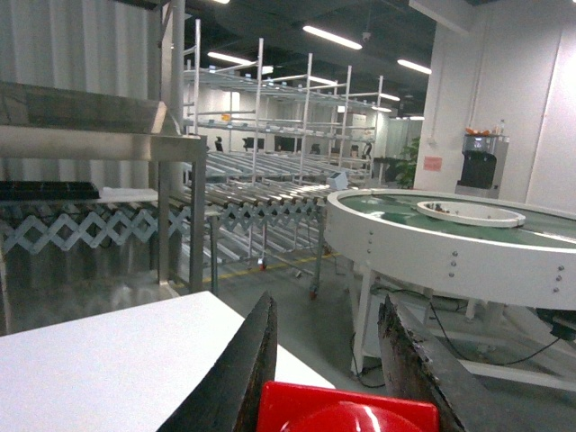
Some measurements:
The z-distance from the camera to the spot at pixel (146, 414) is 51.9 cm.
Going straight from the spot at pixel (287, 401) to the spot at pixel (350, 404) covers 1.3 cm.
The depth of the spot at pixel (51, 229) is 152.2 cm.
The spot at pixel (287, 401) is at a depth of 7.1 cm.
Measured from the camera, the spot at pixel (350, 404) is 6.6 cm away.
